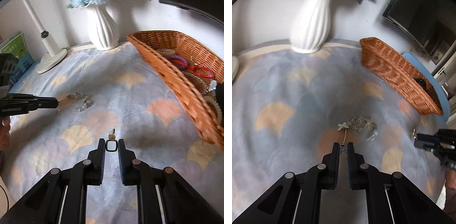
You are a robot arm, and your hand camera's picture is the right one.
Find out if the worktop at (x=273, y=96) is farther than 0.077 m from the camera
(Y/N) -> Y
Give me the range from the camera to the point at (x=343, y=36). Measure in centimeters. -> 31.2 cm
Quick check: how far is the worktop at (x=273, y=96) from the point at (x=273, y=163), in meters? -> 0.094 m
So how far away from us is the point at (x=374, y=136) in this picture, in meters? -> 0.157 m
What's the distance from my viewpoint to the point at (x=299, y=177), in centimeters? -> 6.9 cm
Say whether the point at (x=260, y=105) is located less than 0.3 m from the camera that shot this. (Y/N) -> Y
